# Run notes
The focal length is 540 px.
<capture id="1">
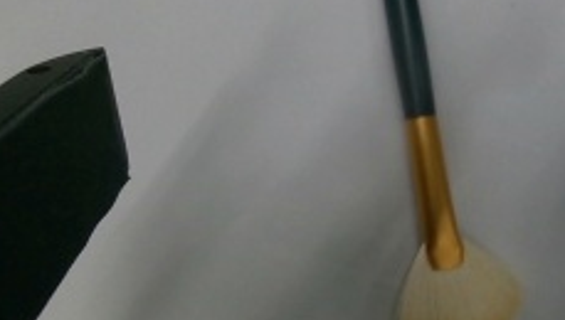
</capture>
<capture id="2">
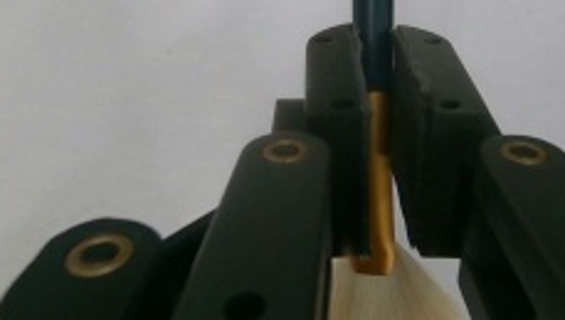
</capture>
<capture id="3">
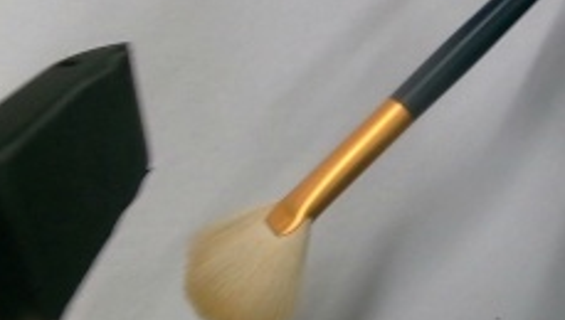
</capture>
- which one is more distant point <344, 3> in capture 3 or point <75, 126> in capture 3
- point <344, 3> in capture 3
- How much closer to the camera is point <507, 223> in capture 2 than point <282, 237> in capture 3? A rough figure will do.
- 4 cm
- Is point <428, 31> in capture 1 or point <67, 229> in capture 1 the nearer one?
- point <67, 229> in capture 1
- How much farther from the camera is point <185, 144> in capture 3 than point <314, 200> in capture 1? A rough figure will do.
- 5 cm
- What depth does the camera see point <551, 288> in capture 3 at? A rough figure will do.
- 15 cm
